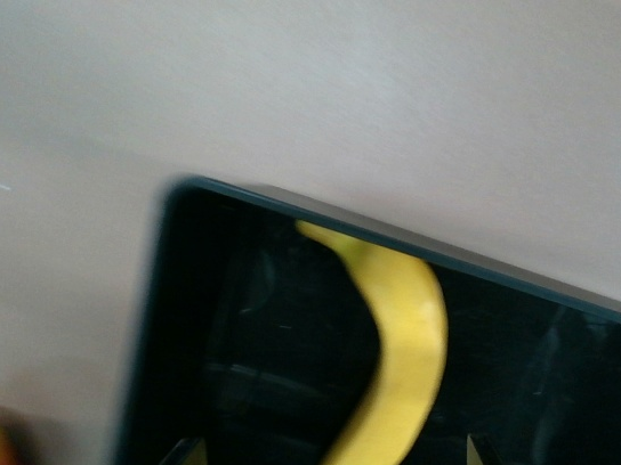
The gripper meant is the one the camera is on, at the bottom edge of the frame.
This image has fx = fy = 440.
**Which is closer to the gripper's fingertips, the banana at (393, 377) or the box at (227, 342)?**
The banana

